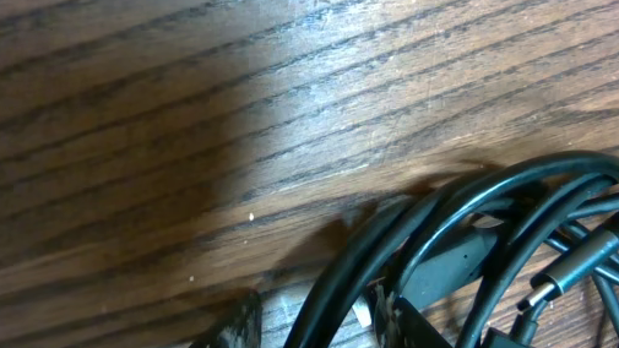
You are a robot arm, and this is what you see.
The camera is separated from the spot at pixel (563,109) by 0.107 m.
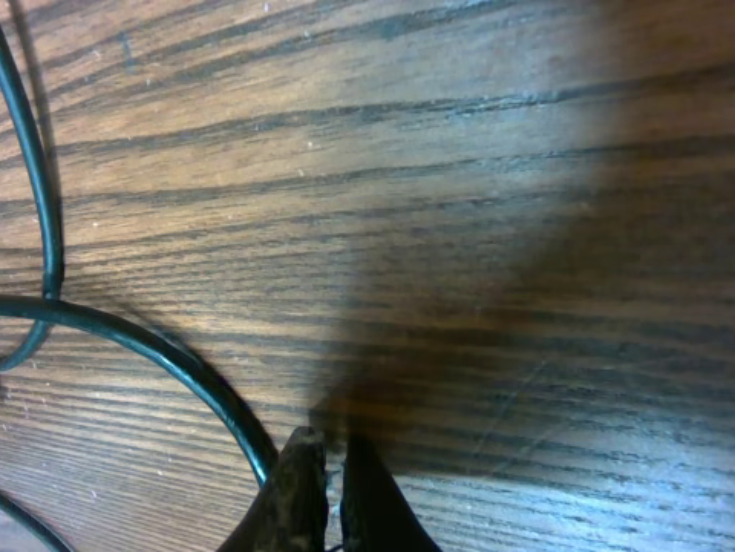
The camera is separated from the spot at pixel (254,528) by 0.061 m.
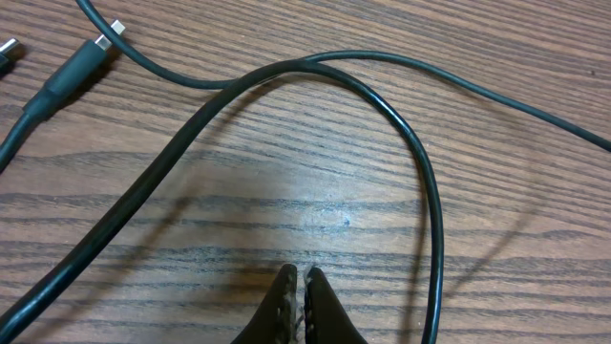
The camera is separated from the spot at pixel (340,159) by 0.141 m.
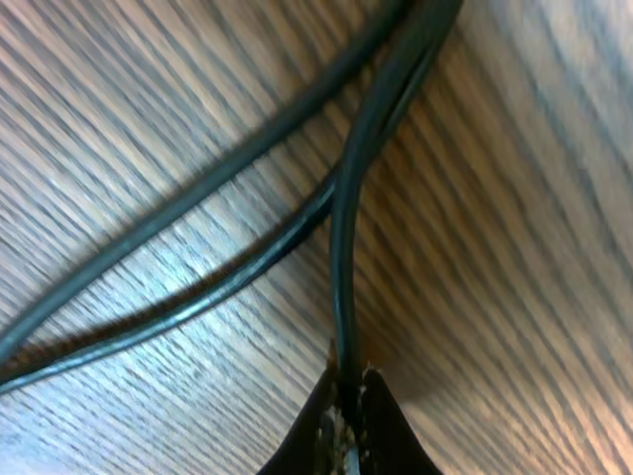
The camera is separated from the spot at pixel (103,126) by 0.076 m.
